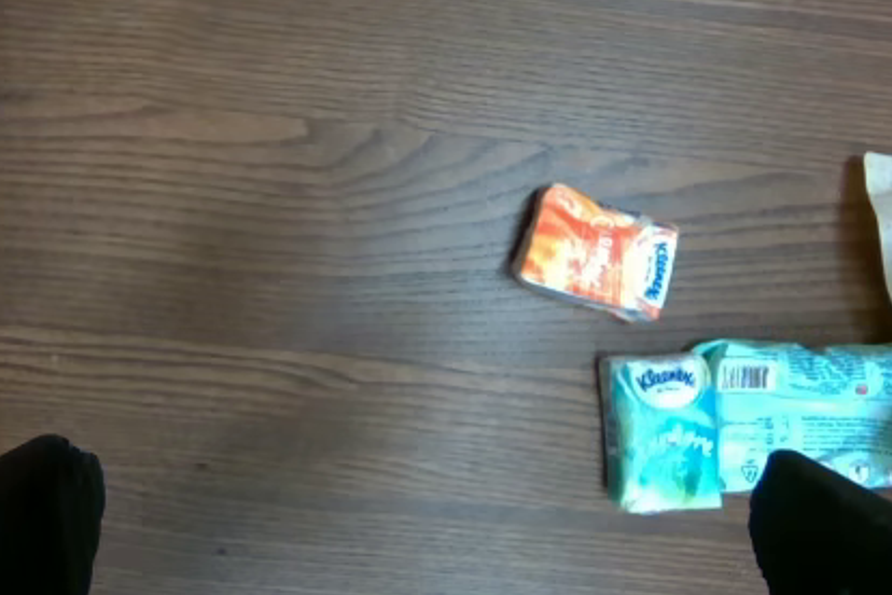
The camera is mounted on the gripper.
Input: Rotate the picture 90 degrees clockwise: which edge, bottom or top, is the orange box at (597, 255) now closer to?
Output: bottom
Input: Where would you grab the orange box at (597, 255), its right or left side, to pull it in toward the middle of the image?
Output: left
